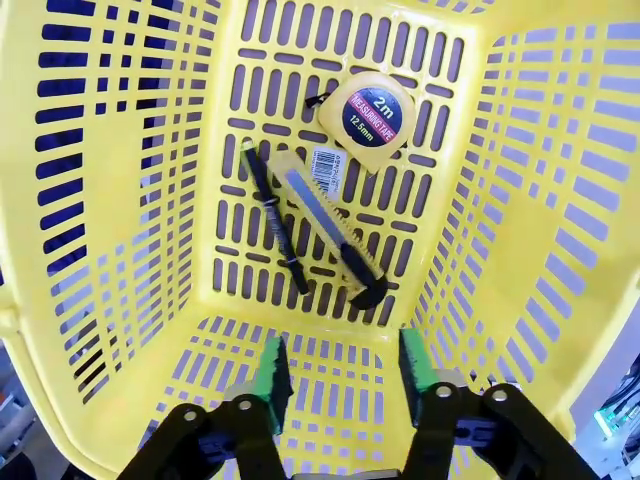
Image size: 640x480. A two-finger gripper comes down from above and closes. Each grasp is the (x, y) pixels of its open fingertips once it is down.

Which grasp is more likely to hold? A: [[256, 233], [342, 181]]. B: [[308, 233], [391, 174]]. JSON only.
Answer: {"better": "A", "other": "blocked"}

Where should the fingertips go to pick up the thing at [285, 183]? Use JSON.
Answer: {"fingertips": [[269, 255], [348, 201]]}

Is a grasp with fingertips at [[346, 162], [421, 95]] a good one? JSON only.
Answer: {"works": true}

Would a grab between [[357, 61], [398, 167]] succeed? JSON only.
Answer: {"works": true}

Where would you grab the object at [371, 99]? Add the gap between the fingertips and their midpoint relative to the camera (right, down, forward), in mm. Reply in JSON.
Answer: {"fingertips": [[328, 75], [409, 152]], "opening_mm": 80, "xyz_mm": [36, -91, 243]}

